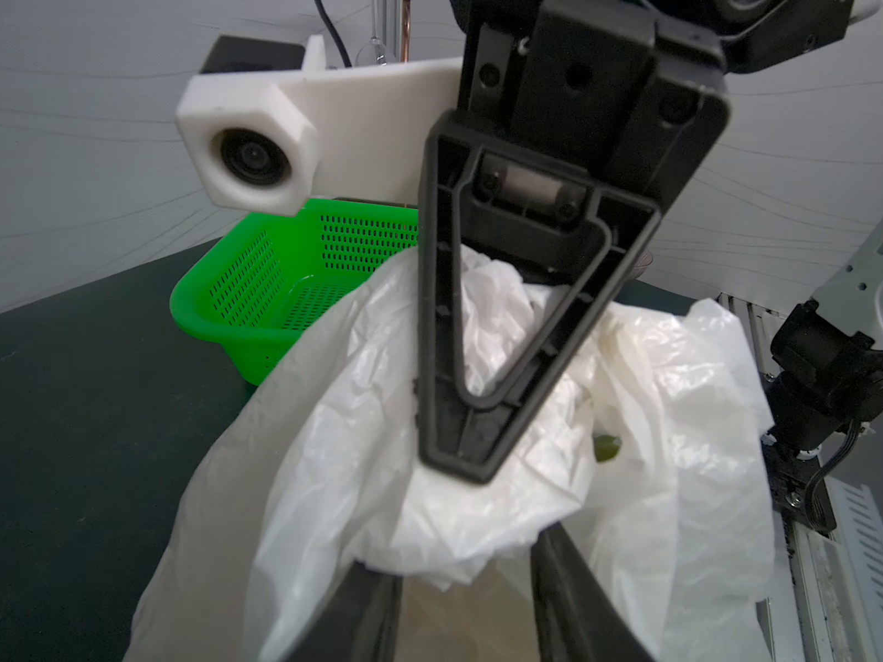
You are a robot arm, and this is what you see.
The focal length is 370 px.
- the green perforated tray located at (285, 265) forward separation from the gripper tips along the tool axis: 371 mm.
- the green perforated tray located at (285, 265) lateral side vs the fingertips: Left.
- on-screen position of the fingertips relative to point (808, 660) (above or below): Above.
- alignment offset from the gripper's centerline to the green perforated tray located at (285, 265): Left by 224 mm, down by 61 mm.
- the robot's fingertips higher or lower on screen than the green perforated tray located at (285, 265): Lower.
